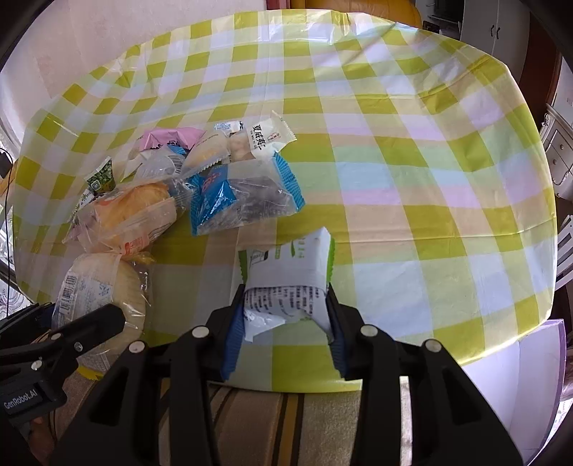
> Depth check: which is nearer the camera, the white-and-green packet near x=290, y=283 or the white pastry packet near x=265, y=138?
the white-and-green packet
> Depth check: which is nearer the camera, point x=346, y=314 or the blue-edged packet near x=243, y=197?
point x=346, y=314
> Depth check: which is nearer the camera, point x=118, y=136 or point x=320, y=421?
point x=320, y=421
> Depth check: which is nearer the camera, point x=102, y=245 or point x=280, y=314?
point x=280, y=314
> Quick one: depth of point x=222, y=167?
around 16.1 centimetres
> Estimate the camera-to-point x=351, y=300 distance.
around 14.1 centimetres
